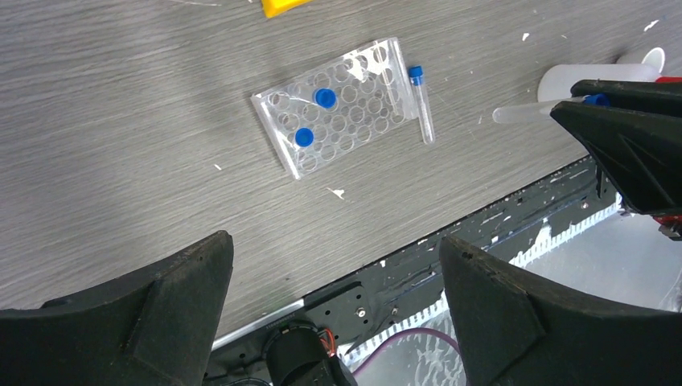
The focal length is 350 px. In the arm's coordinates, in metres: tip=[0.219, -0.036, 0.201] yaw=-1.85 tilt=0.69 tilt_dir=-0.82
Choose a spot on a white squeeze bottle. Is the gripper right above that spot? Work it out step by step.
White squeeze bottle: at (564, 75)
Going straight down, the gripper lands at: (256, 158)
Error right in the image ≈ 0.353 m
Error up in the image ≈ 0.075 m
Image right, in the arm's axes = (cos(yaw), sin(yaw)) = (cos(-1.85), sin(-1.85)) = (-0.276, -0.961)
Image up, in the arm's axes = (-sin(yaw), cos(yaw)) = (0.961, -0.276)
Move = error right × image right + error up × image up = 0.353 × (-0.276, -0.961) + 0.075 × (0.961, -0.276) = (-0.025, -0.360) m
Target = tip + move = (0.219, -0.036) + (-0.025, -0.360) = (0.194, -0.396) m
Length of the move = √((-0.025)² + (-0.360)²) = 0.361 m
Lined up (within 0.02 m)? 0.361 ≥ 0.02, so no
